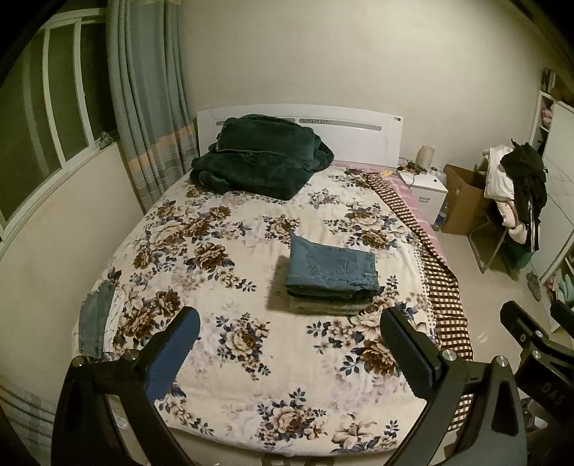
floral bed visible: Y
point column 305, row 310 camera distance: 28.2in
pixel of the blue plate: not in this picture
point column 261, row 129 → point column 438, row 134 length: 62.5in
